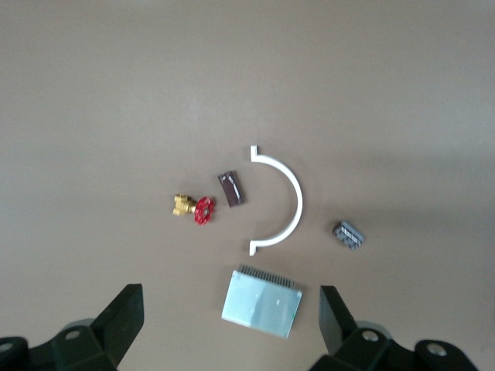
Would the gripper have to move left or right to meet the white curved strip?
right
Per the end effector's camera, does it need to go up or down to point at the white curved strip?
up
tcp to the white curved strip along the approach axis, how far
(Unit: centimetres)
37.0
